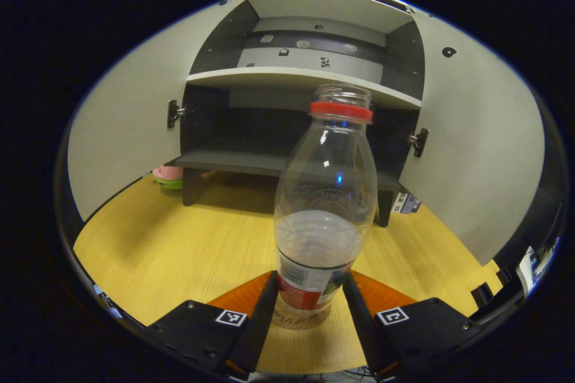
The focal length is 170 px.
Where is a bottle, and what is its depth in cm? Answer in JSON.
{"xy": [325, 201], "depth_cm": 7.5}
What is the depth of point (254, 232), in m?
0.30
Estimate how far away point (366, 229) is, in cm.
8.6
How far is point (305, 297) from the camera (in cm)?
10.6
